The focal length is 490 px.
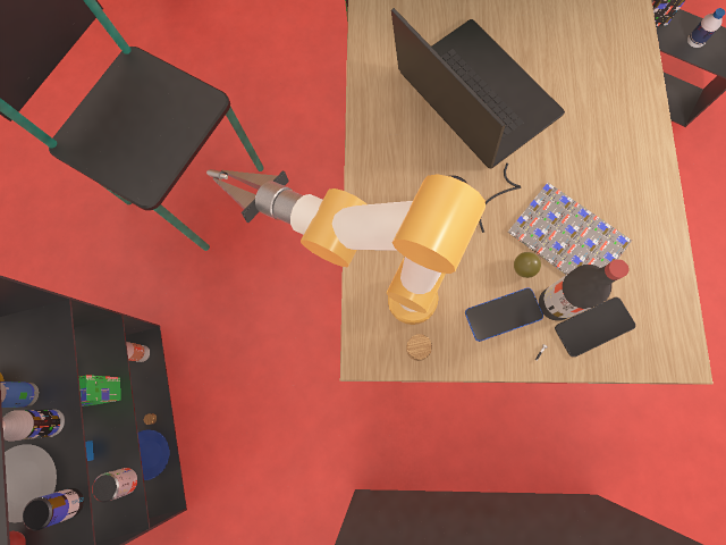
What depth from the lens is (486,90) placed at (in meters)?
1.190

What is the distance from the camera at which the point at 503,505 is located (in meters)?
1.420

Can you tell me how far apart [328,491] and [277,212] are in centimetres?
120.1

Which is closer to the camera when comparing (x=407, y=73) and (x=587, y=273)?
(x=587, y=273)

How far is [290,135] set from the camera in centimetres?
198.7

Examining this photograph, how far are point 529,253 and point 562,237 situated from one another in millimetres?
107

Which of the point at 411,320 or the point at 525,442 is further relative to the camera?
the point at 525,442

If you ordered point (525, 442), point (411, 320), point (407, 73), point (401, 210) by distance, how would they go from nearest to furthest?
1. point (401, 210)
2. point (411, 320)
3. point (407, 73)
4. point (525, 442)

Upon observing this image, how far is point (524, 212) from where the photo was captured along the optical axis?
1112 millimetres

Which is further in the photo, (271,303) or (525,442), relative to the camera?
(271,303)

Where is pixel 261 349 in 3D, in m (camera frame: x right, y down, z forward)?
(-0.368, 0.278, 1.781)

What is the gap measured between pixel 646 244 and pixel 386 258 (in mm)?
577

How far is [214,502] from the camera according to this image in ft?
5.450

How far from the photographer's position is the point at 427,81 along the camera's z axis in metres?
1.110

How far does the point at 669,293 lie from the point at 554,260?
0.253m

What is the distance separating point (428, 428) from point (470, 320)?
2.488ft

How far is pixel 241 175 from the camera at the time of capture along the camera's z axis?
0.860 meters

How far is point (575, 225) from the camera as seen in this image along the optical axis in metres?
1.099

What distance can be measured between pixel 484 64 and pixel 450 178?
2.575ft

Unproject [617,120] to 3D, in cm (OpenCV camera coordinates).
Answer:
(60.5, -36.0, 116.6)

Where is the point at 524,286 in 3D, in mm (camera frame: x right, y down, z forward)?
(356, 31, 1080)

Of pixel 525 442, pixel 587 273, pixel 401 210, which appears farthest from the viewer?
pixel 525 442

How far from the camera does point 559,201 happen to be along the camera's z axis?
3.656 feet
